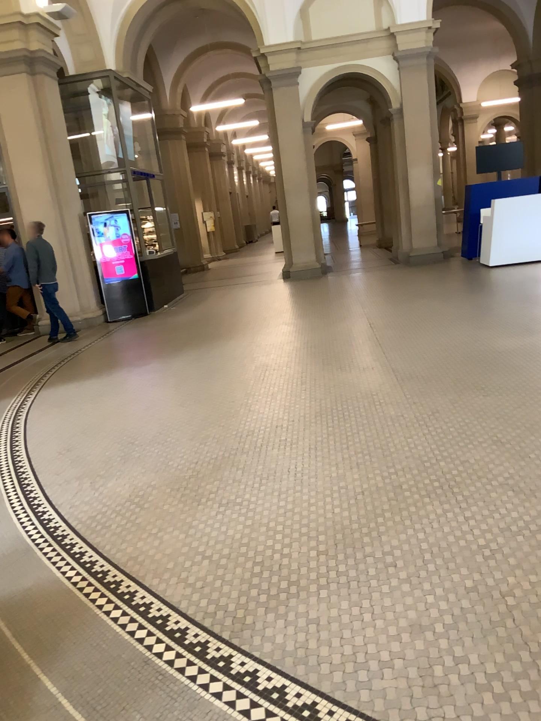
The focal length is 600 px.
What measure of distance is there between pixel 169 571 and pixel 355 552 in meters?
0.80

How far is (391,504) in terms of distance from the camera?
9.56ft

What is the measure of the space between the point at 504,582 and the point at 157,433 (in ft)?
8.84

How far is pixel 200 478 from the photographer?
349 centimetres

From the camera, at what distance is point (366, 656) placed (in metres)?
1.97

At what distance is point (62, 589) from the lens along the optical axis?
258 cm

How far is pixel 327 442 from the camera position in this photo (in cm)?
379

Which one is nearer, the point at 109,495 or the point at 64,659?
the point at 64,659

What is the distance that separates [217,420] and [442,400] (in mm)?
1634

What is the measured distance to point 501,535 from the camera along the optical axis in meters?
2.54

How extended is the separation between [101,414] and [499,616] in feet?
11.8

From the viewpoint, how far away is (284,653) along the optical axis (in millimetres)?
2029

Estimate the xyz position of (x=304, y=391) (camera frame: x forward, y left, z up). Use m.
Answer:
(4.82, -0.26, -0.27)

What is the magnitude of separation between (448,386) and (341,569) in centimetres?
241

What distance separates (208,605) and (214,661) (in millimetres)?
311

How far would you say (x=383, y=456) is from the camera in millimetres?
3469

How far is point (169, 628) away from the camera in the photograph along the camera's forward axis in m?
2.23

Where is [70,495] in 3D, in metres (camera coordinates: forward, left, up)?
(3.48, 1.16, -0.80)

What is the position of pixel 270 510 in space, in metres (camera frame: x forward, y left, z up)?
(3.03, 0.01, -0.76)
